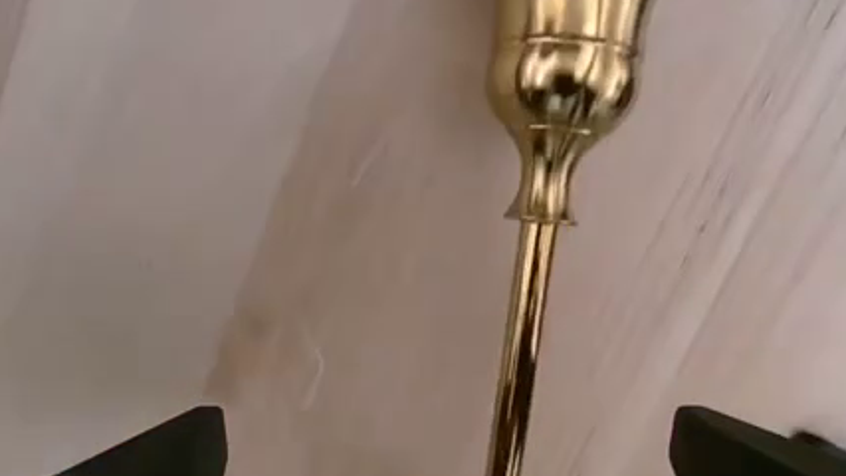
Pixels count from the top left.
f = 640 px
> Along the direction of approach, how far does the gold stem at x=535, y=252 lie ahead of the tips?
0.6 inches
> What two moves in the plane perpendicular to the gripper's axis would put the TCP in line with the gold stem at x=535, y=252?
0.6 inches right, then 1.2 inches up
